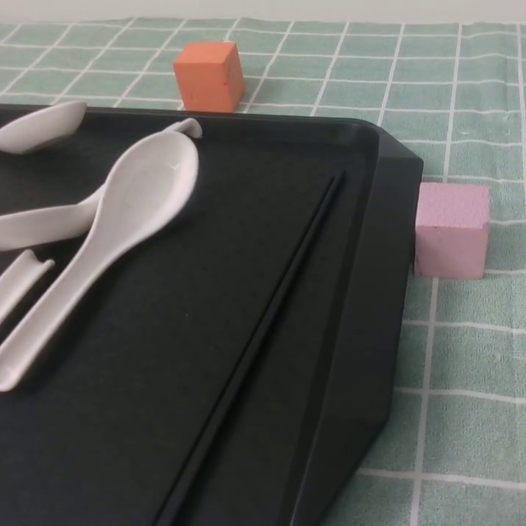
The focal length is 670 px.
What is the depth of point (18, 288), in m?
0.319
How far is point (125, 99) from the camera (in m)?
0.480
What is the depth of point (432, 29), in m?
0.547
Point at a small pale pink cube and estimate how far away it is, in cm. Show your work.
Position in the image: (452, 218)
Edges: (449, 278), (455, 184)
Size in pixels = √((455 - 449)² + (278 - 184)²) = 94 px
Physical size ≈ 4.7 cm
Depth = focal length × physical size / size in pixels = 670 × 4.7 / 94 = 33.5 cm
